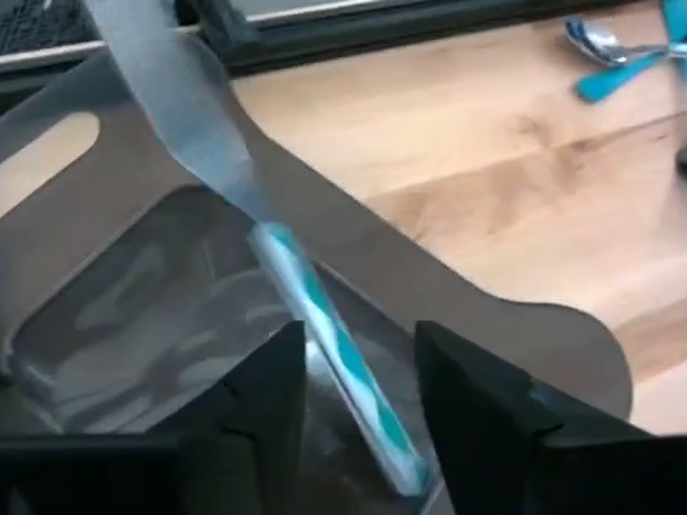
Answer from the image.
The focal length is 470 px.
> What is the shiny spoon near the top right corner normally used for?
It is normally used for scooping, stirring or eating food.
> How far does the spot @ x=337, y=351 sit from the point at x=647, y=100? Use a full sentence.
distance from the point at x=647, y=100 to the spot @ x=337, y=351 is roughly 0.291 metres
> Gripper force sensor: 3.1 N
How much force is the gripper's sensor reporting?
3.1 N
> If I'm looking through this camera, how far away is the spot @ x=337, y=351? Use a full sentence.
The photo places the spot @ x=337, y=351 at a depth of 0.145 metres.
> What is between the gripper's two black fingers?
A utensil's teal and white handle
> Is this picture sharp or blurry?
Somewhat blurry
